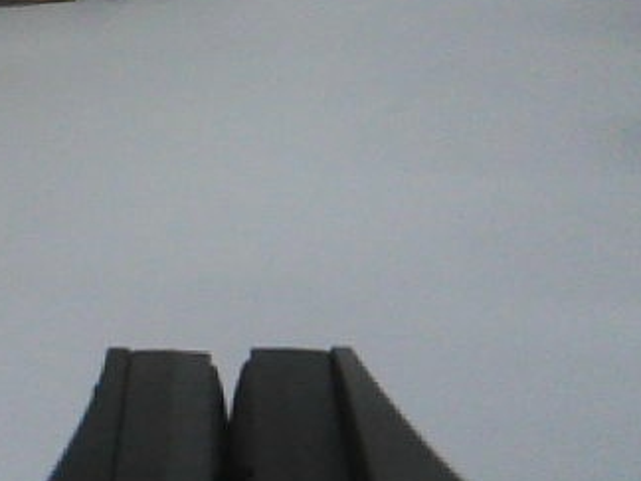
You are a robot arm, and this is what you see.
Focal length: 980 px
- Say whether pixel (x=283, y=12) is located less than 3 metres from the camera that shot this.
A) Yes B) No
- A) Yes
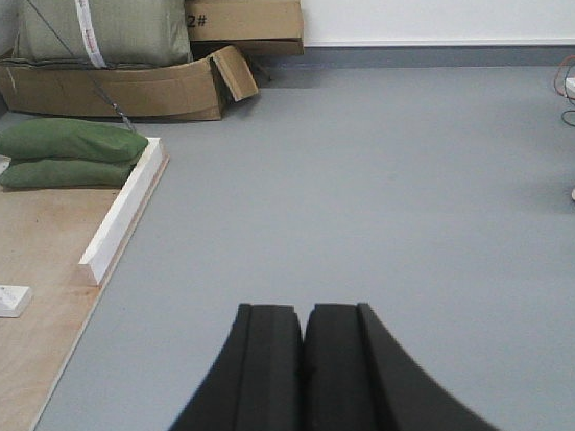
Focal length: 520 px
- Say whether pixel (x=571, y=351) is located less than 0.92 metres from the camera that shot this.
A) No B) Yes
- A) No
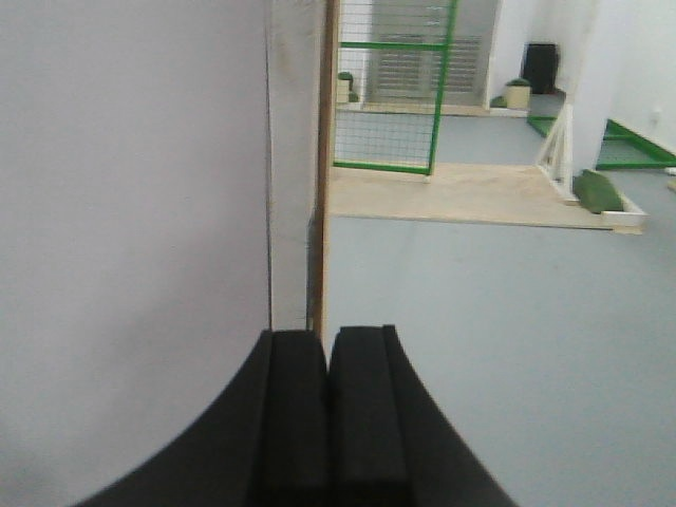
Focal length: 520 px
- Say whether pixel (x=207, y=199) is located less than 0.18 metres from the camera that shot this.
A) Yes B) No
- B) No
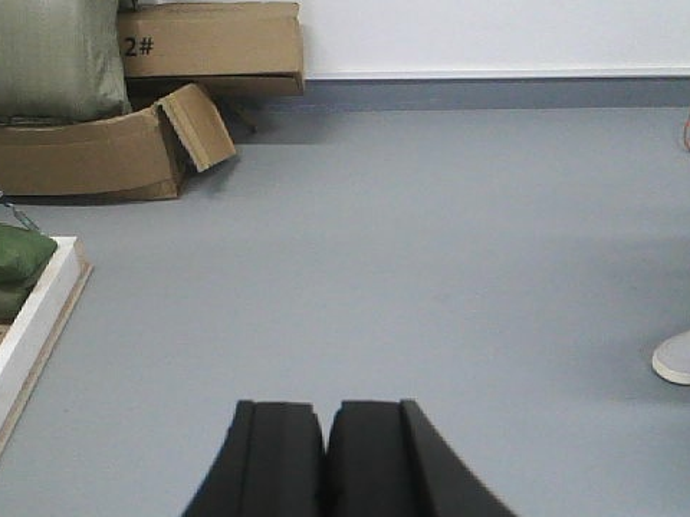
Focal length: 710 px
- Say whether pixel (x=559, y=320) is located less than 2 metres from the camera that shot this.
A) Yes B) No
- A) Yes
